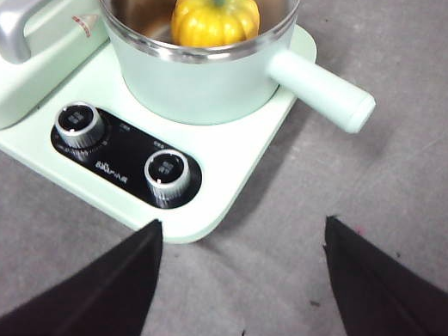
Q1. Is the pumpkin near (x=215, y=14) inside 20 centimeters of the manipulator's finger tips? Answer in JSON.
A1. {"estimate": false}

